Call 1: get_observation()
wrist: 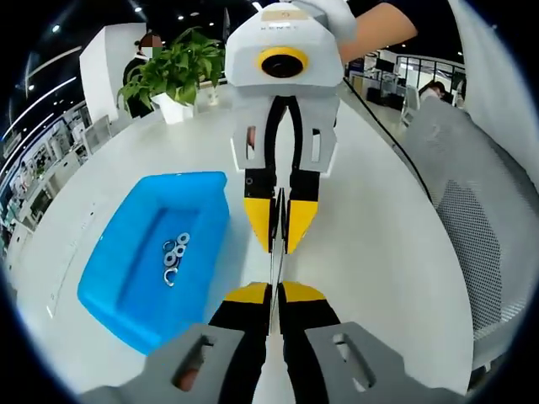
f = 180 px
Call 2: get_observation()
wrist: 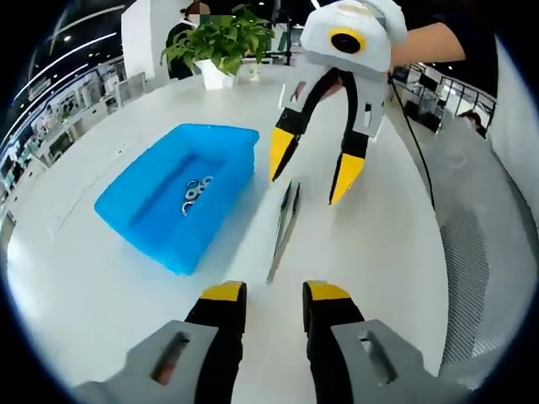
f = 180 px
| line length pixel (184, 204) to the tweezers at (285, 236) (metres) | 0.111 |
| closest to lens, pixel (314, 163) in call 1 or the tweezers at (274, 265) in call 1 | pixel (314, 163) in call 1 |
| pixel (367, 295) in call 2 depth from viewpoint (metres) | 0.126 |
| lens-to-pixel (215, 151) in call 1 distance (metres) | 0.314 |
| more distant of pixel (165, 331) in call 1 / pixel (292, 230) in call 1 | pixel (292, 230) in call 1 |
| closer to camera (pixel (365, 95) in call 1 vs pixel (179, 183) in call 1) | pixel (179, 183) in call 1 |
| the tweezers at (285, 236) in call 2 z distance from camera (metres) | 0.165 |
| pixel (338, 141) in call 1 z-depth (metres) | 0.325 |
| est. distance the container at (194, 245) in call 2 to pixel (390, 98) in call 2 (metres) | 6.090 |
